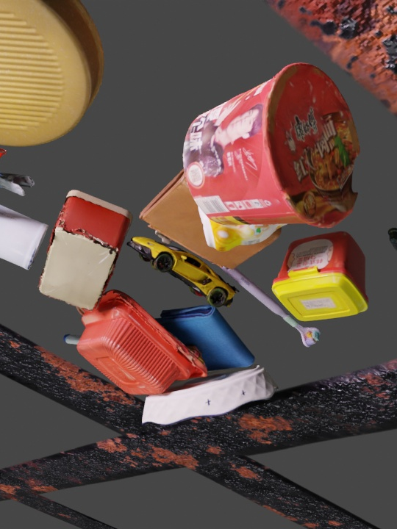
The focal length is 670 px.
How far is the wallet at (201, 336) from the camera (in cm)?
98.6
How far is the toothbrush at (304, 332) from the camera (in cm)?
87.7
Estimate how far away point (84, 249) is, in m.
0.811
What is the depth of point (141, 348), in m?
0.929
